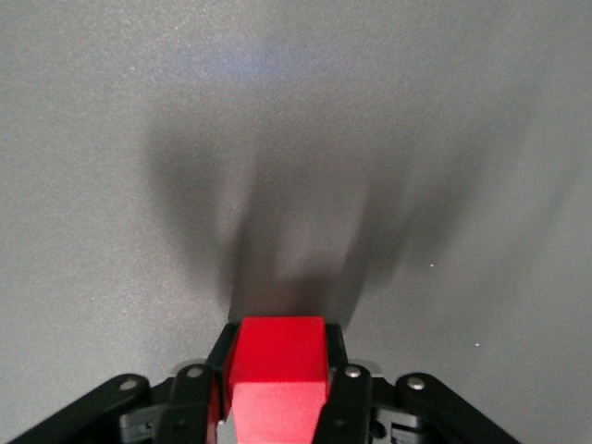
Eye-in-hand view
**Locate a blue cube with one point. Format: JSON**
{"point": null}

**depth from camera for the spot at (109, 284)
In cm, please. Format: JSON**
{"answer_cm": 14.1}

**how far apart the spot at (112, 321) and the spot at (129, 129)
In cm, please. Format: JSON**
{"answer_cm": 7.9}

**Locate the red cube with one point. Format: JSON**
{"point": [278, 363]}

